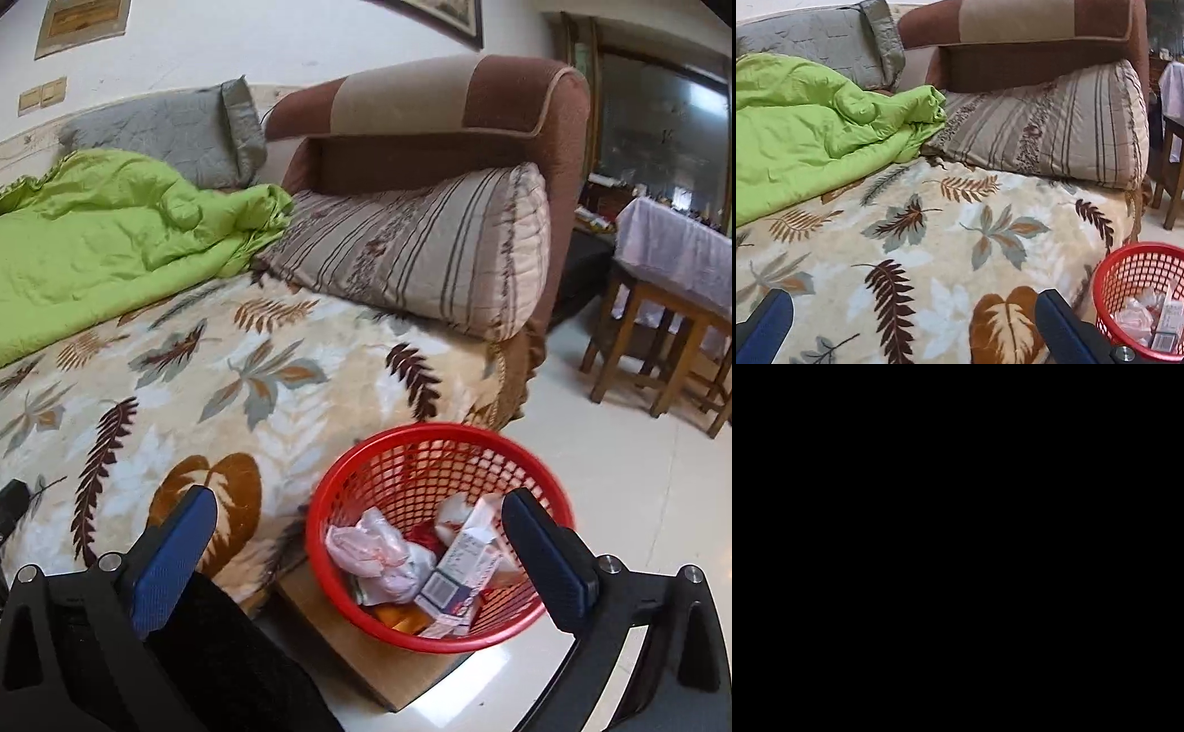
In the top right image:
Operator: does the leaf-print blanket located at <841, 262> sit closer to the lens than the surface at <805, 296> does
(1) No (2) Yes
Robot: 1
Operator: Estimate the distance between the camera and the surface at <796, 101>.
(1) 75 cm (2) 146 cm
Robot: 1
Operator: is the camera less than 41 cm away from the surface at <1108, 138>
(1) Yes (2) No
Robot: 2
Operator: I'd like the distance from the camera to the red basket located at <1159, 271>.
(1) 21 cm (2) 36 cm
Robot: 2
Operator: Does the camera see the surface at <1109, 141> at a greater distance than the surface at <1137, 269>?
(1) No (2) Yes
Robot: 2
